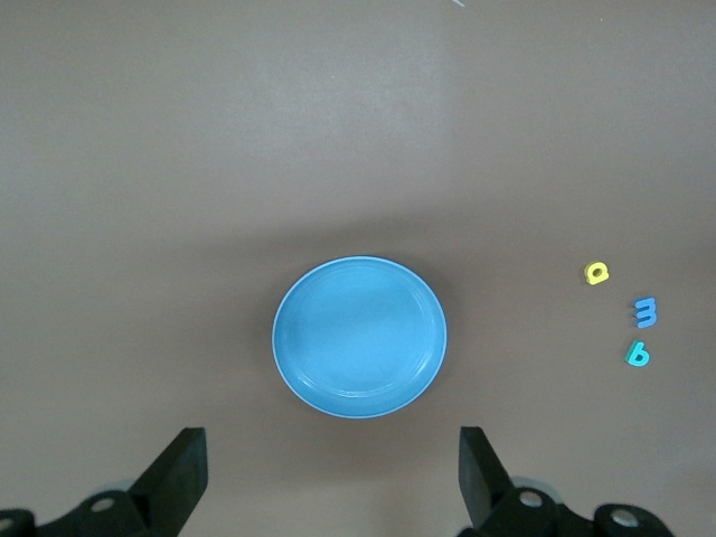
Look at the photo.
The blue plate at (361, 330) on the left side of the tool? (yes/no) -> No.
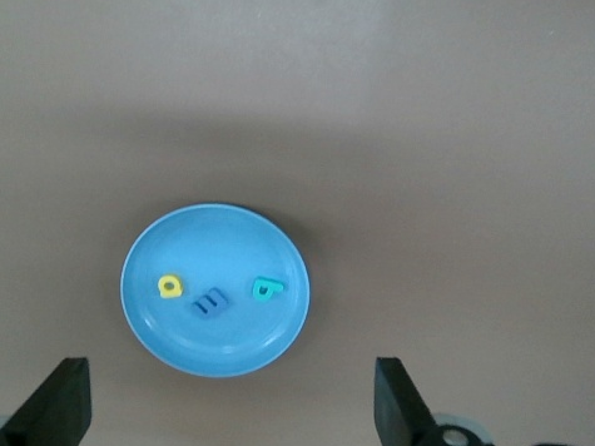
The blue plate at (214, 280) on the left side of the tool? (yes/no) -> Yes.
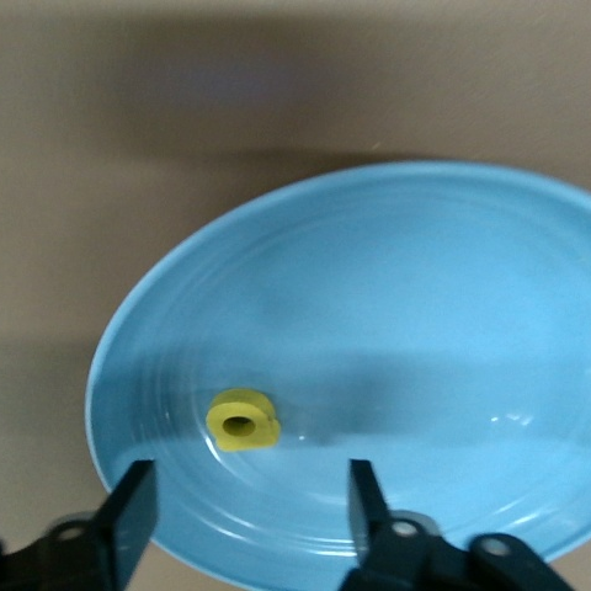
The blue plate at (454, 325) on the left side of the tool? (yes/no) -> No.
